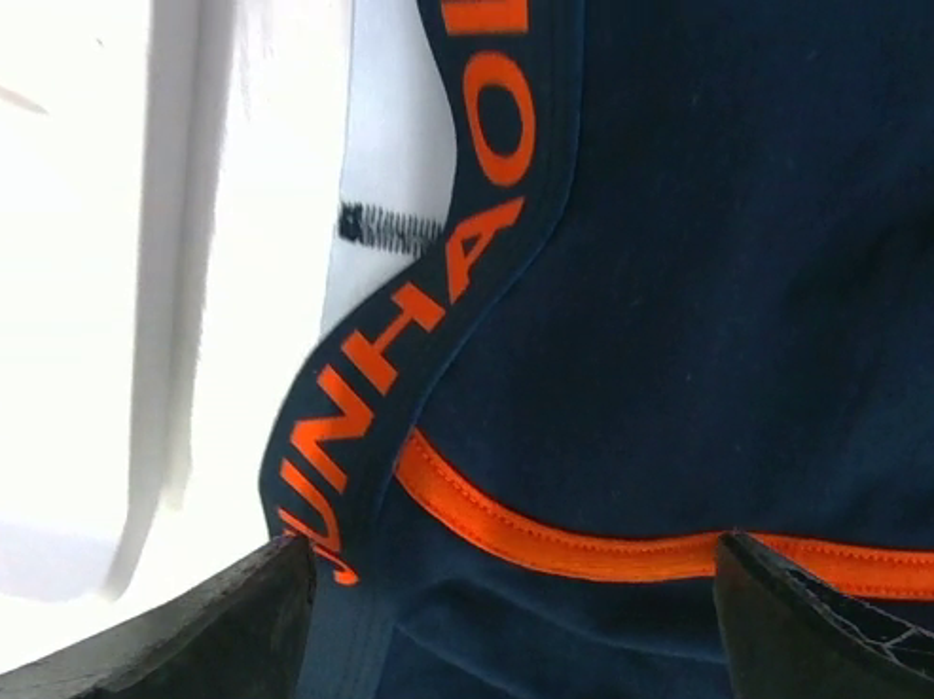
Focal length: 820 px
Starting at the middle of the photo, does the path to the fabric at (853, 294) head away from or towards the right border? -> towards
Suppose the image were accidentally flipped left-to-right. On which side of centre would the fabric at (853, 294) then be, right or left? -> left
